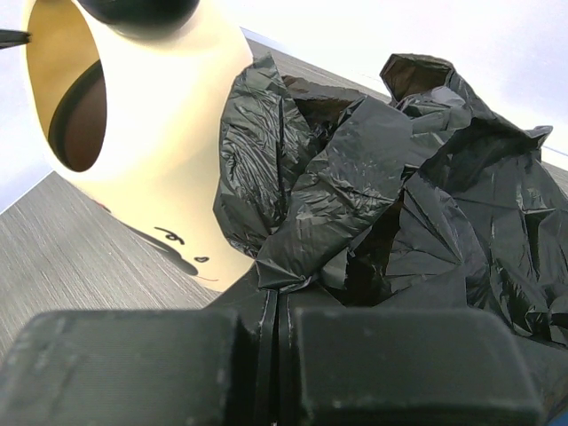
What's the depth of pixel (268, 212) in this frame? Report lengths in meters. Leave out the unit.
0.118
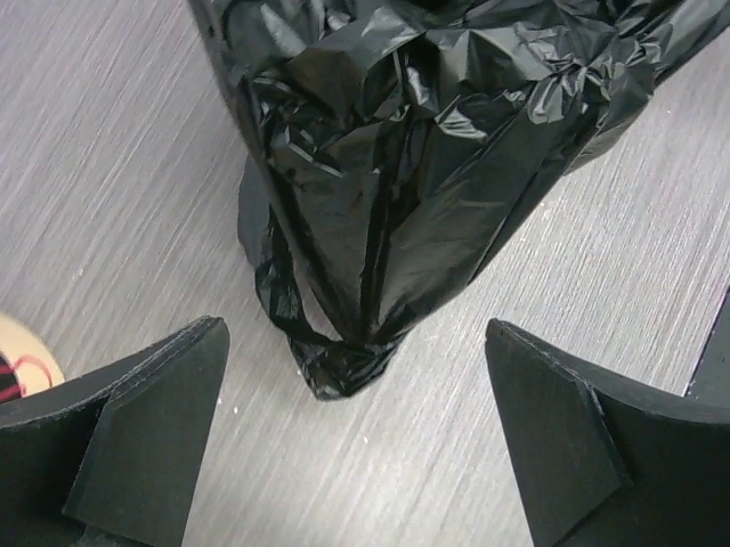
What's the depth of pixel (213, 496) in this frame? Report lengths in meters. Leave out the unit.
0.333
